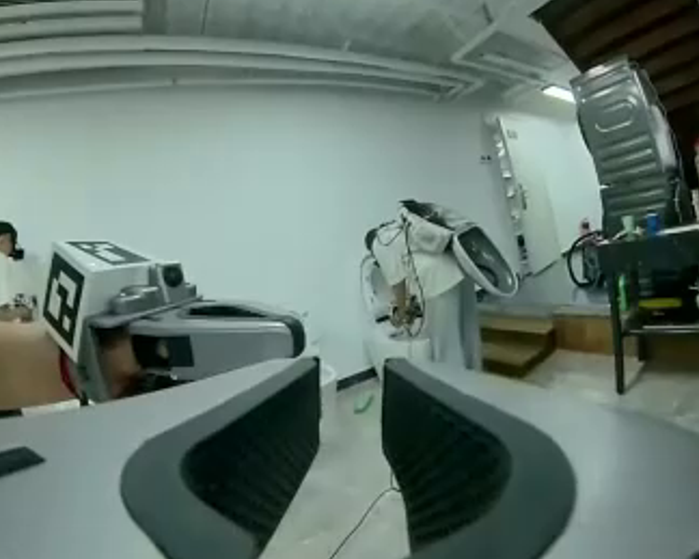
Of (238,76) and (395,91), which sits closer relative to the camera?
(238,76)

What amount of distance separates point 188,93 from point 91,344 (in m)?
2.53

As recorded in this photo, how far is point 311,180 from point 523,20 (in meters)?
2.23

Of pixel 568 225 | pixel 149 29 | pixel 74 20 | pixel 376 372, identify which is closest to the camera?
pixel 74 20

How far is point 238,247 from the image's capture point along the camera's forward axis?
2.26m

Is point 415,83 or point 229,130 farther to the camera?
point 415,83

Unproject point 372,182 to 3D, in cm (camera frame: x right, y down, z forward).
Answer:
(19.8, -83.9, 273.5)

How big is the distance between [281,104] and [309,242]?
3.803 ft

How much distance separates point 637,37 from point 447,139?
6.917 ft

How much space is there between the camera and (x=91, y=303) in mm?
181

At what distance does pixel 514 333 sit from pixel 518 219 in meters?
1.74

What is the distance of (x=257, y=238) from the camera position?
91.47 inches

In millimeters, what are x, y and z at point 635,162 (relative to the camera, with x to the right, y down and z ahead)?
(1927, -668, 1648)

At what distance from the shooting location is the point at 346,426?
209.2 cm

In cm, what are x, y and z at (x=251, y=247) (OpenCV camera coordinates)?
(-71.2, -21.8, 230.8)

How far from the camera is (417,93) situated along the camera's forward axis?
296.1 centimetres

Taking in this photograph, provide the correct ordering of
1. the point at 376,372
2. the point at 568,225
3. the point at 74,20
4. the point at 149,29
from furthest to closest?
the point at 568,225 > the point at 376,372 > the point at 149,29 > the point at 74,20

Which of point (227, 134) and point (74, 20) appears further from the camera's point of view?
point (227, 134)

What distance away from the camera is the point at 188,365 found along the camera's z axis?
7.26 inches

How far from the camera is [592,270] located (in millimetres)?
2577

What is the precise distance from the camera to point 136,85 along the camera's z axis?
1745 millimetres

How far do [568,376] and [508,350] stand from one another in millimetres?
526

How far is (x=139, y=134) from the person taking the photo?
1890 mm
